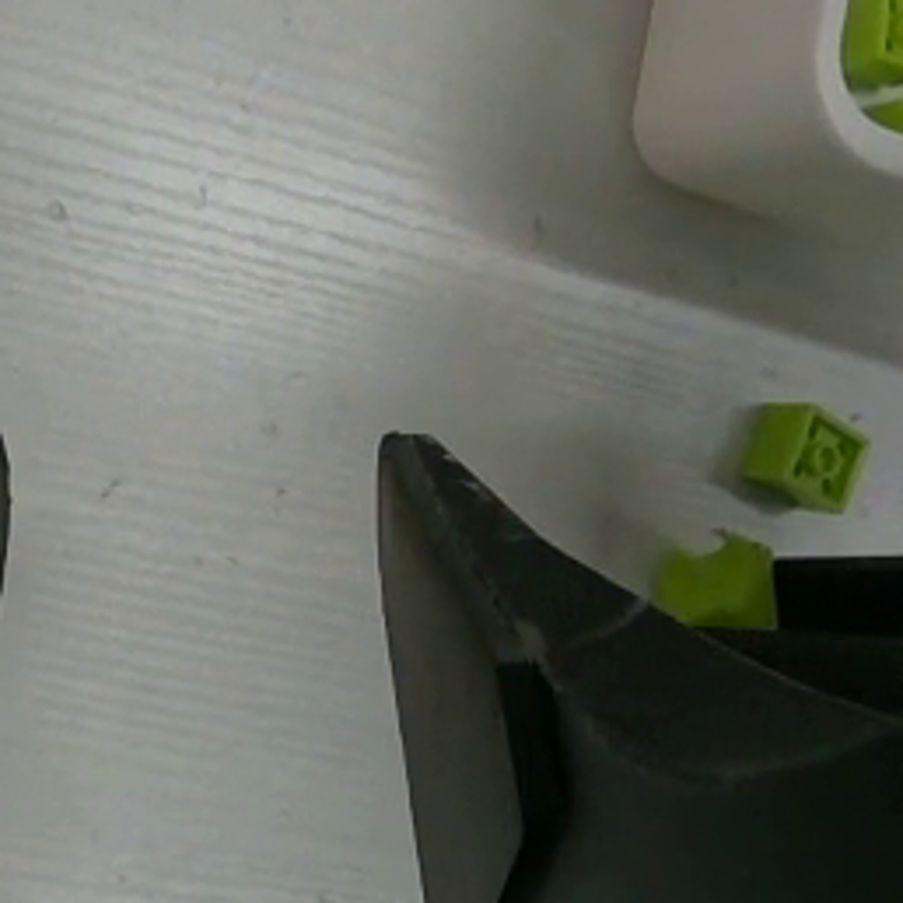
is the tiny green lego at (803, 449) too wide for a gripper opening of 0.98 centimetres? (yes/no)
=> Yes
answer left or right: which way must the tiny green lego at (803, 449) move to be horizontally centred in the image?
=> Left
